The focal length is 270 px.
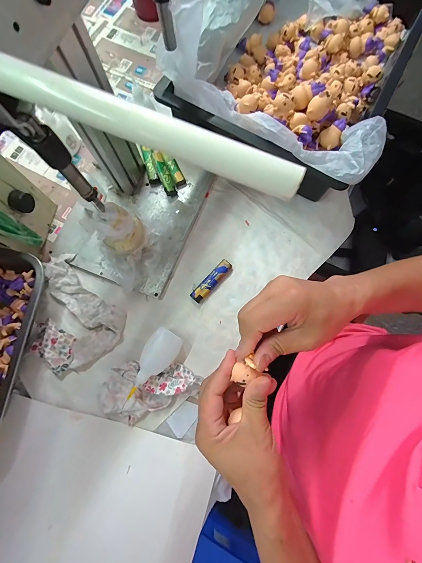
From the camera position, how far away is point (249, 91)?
0.460 metres

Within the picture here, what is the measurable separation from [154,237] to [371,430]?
0.367 m

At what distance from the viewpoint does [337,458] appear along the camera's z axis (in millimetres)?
257

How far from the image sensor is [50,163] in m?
0.239

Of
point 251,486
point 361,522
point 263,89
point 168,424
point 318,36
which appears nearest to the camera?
point 361,522

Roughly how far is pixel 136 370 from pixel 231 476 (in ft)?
0.660

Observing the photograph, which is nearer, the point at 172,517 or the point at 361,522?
the point at 361,522

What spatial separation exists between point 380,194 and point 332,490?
0.637 m

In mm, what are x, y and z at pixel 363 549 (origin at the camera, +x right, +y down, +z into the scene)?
(107, 188, 193)

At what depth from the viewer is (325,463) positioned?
0.268 metres

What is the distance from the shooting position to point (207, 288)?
1.391 feet

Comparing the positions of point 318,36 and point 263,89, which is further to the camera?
point 318,36

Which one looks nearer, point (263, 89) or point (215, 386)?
point (215, 386)

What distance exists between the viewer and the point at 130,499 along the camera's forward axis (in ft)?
1.364

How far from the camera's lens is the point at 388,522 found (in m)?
0.191

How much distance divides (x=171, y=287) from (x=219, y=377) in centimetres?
20.7

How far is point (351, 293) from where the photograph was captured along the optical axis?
0.271 metres

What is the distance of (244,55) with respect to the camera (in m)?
0.510

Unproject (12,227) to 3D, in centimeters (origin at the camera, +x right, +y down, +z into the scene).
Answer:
(-28.4, -7.7, 39.1)

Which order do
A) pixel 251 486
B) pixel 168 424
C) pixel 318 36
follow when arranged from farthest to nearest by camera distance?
pixel 318 36, pixel 168 424, pixel 251 486

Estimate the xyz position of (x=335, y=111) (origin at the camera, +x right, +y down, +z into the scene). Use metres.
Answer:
(0.186, -0.253, 0.411)

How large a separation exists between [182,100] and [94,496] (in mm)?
595

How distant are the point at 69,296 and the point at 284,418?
0.378 metres
